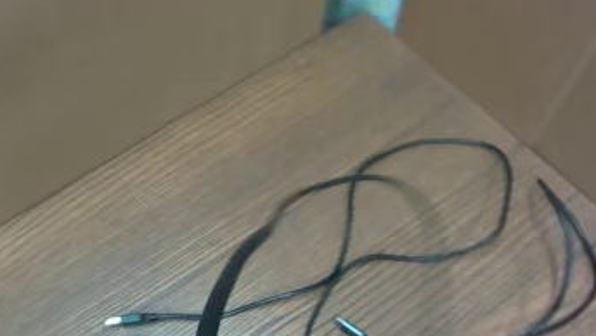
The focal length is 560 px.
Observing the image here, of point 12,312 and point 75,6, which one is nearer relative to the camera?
point 75,6

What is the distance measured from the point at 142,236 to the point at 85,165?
4.19 inches

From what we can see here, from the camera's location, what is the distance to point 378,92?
0.69 meters

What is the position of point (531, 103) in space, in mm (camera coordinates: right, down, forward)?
(231, -64, 626)

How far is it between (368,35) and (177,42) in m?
0.27

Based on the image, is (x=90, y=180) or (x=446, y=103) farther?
(x=446, y=103)

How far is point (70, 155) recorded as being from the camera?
56.8 cm

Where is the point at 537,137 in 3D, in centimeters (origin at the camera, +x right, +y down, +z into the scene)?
(24.5, -2.9, 64.1)

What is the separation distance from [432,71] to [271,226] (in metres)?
0.28

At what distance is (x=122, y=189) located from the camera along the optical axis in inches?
23.60

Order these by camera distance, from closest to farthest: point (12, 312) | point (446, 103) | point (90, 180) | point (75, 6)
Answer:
point (75, 6) → point (12, 312) → point (90, 180) → point (446, 103)

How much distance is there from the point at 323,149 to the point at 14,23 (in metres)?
0.34

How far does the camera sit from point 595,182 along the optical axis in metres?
0.61

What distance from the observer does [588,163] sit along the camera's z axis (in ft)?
2.00

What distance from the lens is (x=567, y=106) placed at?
1.942 ft

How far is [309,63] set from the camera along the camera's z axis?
70.4cm

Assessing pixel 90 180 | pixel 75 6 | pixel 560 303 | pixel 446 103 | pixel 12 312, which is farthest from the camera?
pixel 446 103

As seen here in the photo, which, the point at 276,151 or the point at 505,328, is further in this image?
the point at 276,151

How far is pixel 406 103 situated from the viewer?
681mm

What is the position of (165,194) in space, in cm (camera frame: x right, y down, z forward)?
(-14.5, 2.9, 60.0)

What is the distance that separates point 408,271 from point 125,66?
0.34 meters

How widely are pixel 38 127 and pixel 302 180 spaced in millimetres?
278

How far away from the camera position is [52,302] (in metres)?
0.53
